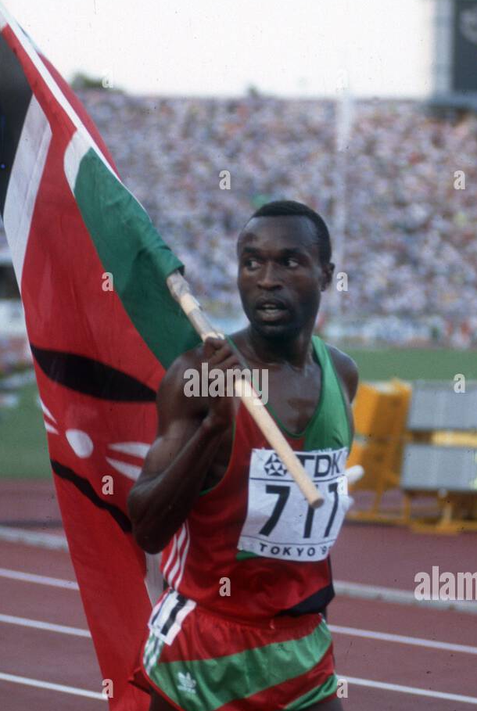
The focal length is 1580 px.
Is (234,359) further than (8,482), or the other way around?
(8,482)

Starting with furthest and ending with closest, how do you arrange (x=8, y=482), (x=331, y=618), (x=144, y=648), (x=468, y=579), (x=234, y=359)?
(x=8, y=482) > (x=468, y=579) > (x=331, y=618) > (x=144, y=648) > (x=234, y=359)

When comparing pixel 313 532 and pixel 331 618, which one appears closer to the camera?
pixel 313 532

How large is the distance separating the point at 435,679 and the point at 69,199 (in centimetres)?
462

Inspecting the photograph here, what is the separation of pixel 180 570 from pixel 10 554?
864 cm

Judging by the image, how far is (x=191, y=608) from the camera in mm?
3914

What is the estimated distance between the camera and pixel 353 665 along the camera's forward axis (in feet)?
29.1

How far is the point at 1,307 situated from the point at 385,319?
14.9m

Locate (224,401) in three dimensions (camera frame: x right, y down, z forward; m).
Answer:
(-0.03, 0.11, 3.62)

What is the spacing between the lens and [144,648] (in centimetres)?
435

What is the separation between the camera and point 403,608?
1071 cm

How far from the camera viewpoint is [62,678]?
8351mm

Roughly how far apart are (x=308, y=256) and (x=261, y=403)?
19.4 inches

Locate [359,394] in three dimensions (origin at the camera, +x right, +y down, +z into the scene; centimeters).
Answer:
(112, 36, 1463)

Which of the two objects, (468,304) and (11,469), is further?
(468,304)

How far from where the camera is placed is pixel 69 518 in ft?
15.8

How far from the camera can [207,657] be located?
3.83 meters

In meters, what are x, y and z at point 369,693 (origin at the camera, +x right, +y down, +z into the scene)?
(0.69, 1.78, 8.25)

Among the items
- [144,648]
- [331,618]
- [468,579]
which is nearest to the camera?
[144,648]

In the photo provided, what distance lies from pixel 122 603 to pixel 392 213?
169 ft

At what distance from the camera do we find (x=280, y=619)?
3884 mm

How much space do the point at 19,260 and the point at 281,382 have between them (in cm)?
139

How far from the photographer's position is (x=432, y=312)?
5501 cm
